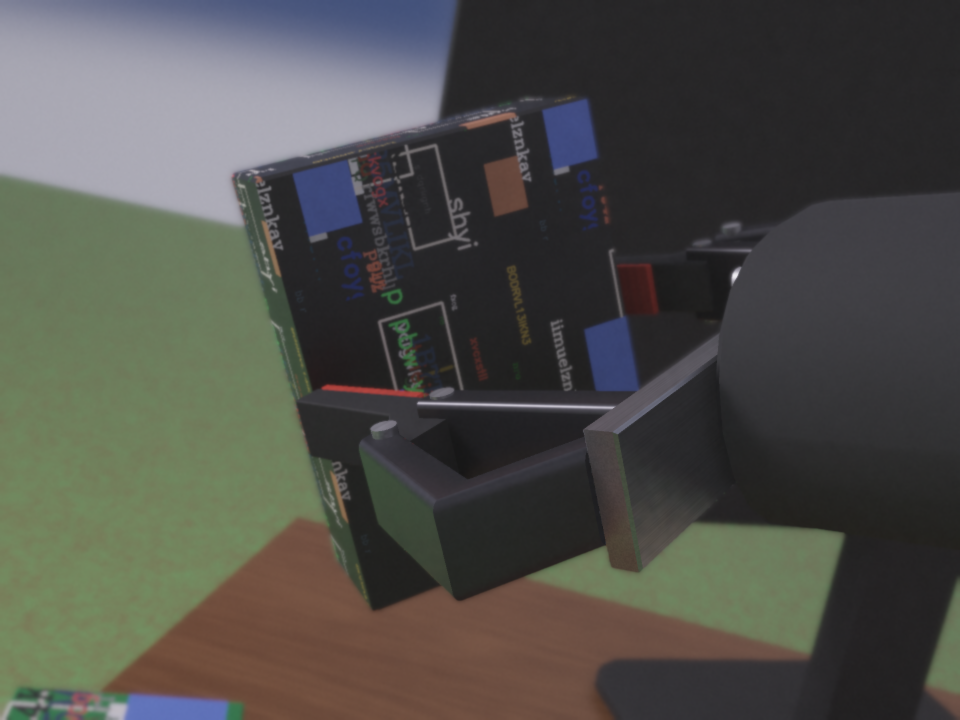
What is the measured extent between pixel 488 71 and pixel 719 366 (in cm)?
29.3

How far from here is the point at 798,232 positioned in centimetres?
18.0

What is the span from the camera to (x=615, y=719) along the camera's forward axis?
600 mm

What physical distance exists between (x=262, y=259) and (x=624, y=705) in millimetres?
440

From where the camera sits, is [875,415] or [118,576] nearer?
[875,415]

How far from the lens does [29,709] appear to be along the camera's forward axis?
0.409 metres

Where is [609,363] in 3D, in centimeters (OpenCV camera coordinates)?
(3.0, 0.1, 25.5)

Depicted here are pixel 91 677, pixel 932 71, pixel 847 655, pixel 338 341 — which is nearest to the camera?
pixel 338 341

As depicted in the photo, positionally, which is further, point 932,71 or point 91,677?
point 91,677

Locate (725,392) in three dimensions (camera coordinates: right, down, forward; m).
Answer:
(0.039, 0.005, 0.173)

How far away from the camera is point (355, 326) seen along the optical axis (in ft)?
0.754

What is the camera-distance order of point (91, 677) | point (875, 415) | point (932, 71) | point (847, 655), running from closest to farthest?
point (875, 415)
point (932, 71)
point (847, 655)
point (91, 677)

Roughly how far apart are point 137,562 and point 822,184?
169.2 cm

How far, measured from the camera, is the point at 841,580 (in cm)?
55.5

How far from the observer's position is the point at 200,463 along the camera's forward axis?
7.950ft

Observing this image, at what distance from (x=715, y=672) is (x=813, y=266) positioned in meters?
0.533

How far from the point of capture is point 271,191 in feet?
0.714

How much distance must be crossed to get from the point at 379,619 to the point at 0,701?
106.7 cm

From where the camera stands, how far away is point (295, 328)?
22.5cm

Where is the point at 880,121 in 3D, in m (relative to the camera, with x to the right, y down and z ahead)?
(0.182, -0.108, 0.494)

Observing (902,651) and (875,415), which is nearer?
(875,415)

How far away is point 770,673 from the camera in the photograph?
665mm

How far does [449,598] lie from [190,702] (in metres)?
0.294
